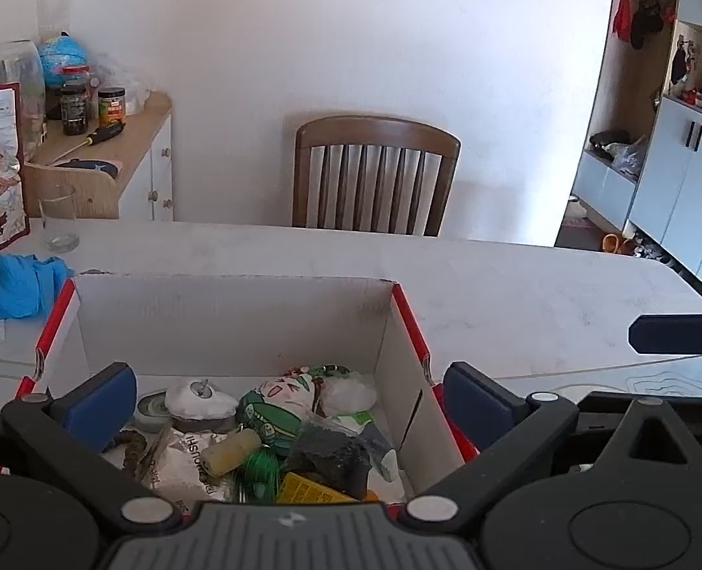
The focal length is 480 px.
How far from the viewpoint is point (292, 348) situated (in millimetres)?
442

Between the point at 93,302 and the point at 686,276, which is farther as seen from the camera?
the point at 686,276

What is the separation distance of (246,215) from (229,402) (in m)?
1.076

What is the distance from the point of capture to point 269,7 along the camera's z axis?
108.4 centimetres

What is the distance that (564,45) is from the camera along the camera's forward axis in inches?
50.20

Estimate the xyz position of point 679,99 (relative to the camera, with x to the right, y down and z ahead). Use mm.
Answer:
(1954, -1011, 2196)

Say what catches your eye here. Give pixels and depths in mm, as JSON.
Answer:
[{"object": "red-and-white box", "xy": [231, 319], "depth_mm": 414}, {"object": "counter", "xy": [523, 286], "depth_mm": 671}]

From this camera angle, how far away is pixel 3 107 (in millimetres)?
471

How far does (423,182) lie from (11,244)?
3.546 ft

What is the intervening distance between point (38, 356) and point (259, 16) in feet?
3.596

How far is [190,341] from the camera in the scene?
0.417 meters

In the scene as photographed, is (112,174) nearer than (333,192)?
Yes

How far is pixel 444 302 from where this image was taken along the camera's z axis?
612 mm

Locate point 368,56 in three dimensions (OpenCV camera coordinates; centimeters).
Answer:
(5.9, -61.0, 120.8)

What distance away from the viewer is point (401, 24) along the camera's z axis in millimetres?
1171

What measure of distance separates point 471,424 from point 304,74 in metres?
1.240

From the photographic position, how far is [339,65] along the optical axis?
1.209m

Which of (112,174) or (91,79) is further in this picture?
(91,79)
